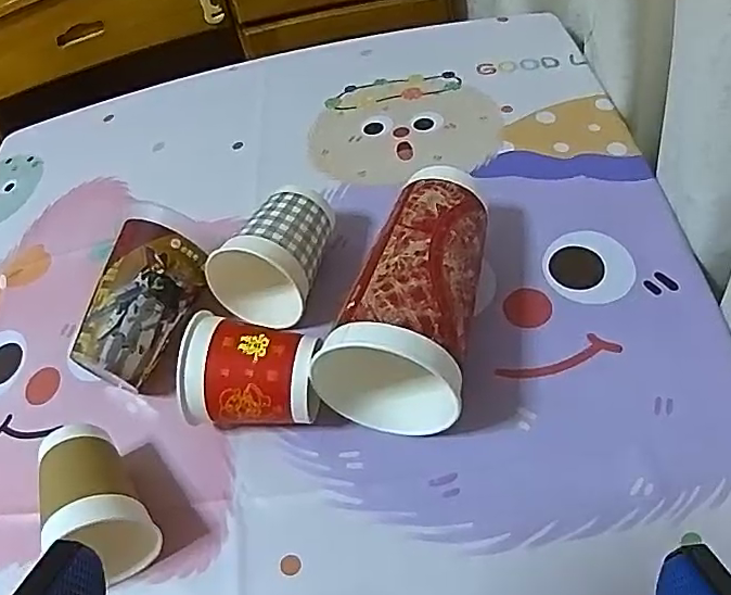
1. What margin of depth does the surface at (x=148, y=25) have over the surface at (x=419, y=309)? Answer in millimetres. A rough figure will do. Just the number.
840
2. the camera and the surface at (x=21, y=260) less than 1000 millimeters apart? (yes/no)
yes
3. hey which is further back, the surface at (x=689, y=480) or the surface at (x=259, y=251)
surface at (x=259, y=251)
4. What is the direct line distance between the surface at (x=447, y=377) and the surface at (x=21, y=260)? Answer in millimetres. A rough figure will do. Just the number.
506
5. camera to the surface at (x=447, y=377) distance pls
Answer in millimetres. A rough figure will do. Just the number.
406
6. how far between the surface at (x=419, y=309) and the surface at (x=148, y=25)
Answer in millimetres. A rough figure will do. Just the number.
1133
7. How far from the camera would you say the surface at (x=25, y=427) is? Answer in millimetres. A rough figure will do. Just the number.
513
